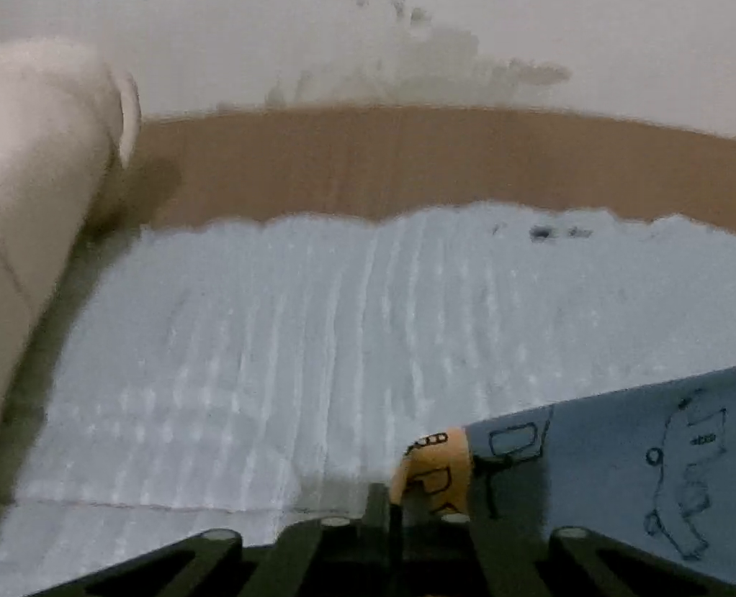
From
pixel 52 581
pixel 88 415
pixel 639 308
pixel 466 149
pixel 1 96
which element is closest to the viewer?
pixel 52 581

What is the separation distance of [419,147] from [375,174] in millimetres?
151

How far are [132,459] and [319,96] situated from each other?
109.3 centimetres

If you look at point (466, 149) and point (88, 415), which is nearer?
point (88, 415)

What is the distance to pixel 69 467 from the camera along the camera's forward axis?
26.8 centimetres

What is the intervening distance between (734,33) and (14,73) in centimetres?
145.1

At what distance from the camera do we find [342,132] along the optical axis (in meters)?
0.973

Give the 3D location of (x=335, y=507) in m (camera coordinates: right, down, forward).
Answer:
(-0.016, 0.101, 0.245)

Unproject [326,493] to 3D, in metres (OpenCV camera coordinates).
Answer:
(-0.021, 0.096, 0.252)

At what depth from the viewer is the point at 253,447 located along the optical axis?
10.99 inches

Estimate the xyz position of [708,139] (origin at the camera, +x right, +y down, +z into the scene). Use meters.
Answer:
(0.807, -0.414, 1.059)

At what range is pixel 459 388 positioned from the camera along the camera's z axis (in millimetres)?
310

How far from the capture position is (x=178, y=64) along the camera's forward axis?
3.839 feet

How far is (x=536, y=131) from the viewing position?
3.224 feet

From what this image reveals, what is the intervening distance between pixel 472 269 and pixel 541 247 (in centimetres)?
7.7

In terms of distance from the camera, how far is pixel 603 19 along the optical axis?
1.033 meters

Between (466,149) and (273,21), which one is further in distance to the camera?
(273,21)

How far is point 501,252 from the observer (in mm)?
440

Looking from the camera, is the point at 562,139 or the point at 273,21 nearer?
the point at 562,139

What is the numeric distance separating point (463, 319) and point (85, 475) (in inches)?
10.38

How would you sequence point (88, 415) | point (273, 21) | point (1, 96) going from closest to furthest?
point (88, 415) → point (1, 96) → point (273, 21)

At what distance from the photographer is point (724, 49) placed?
3.304 feet

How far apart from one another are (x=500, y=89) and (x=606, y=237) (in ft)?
2.710
